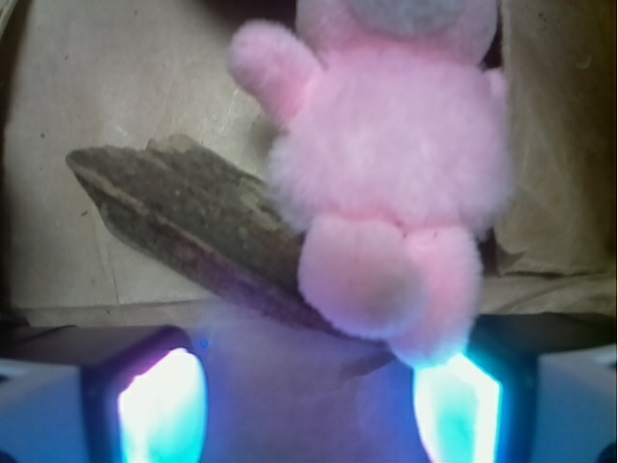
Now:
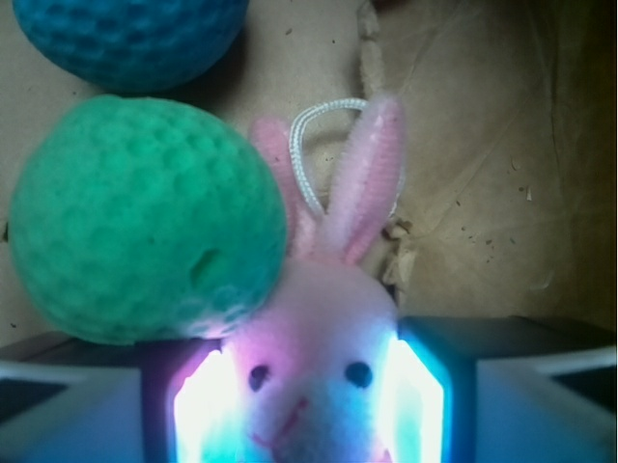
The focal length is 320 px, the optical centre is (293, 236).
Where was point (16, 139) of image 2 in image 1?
out of view
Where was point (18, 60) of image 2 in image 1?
out of view
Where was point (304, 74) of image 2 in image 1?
out of view
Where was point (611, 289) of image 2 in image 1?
out of view
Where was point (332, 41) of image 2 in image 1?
out of view
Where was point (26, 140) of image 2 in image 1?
out of view
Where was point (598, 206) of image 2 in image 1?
out of view
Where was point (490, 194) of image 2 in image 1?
out of view
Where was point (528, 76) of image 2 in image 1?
out of view
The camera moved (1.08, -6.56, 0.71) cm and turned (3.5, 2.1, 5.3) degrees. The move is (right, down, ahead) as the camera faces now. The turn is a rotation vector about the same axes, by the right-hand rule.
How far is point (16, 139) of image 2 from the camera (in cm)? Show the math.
Match in image 1: out of view, so can't triangulate
Depth by eye ≈ 6.1 cm
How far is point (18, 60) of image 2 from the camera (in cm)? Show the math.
Match in image 1: out of view, so can't triangulate
Depth by eye ≈ 6.1 cm
